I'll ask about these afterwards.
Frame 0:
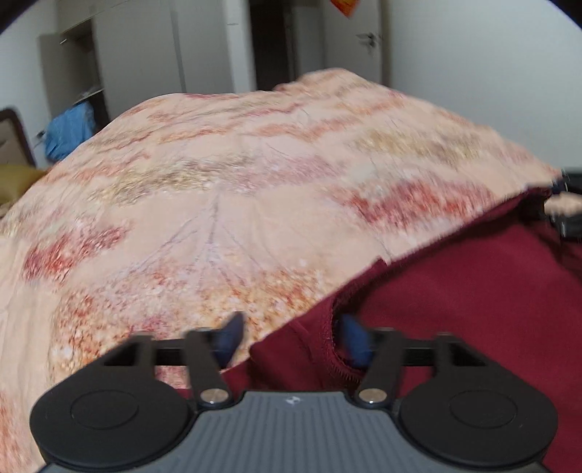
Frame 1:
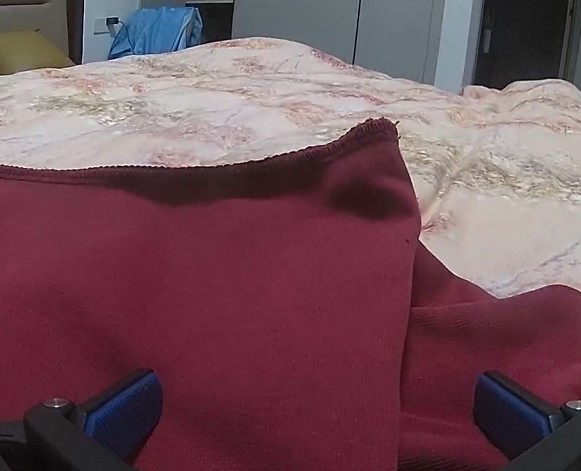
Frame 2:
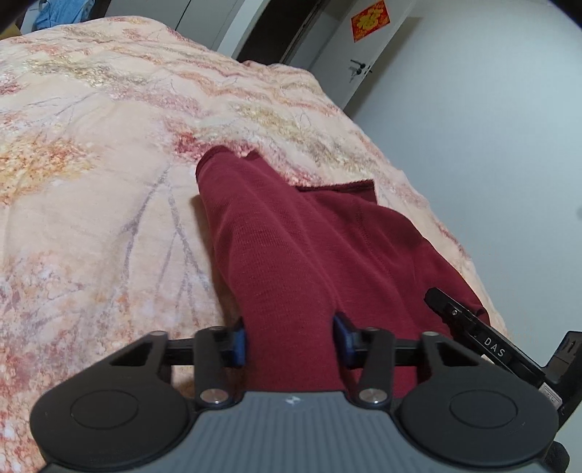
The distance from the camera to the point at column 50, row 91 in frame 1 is 83.1 centimeters.
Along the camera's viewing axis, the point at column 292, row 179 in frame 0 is 39.2 centimeters out.
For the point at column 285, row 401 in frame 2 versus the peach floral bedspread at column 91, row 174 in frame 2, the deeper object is the peach floral bedspread at column 91, row 174 in frame 2.
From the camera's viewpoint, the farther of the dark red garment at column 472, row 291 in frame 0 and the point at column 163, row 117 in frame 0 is the point at column 163, row 117 in frame 0.
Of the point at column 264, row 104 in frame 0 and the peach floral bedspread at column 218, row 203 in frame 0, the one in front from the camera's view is the peach floral bedspread at column 218, row 203 in frame 0.
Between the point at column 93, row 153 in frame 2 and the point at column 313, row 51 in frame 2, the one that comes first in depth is the point at column 93, row 153 in frame 2.
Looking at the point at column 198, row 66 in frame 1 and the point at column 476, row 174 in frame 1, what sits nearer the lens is the point at column 476, row 174 in frame 1.
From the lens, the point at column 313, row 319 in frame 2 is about 11.4 centimeters away.
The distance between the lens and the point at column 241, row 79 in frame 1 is 115.8 centimeters.
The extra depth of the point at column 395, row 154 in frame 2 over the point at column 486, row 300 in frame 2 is 157.8 centimeters.
